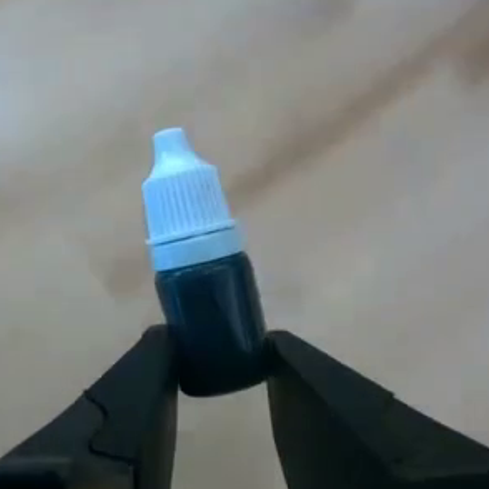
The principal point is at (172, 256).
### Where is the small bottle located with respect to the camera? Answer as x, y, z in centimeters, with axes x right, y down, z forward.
(0.6, 0.5, 9.3)

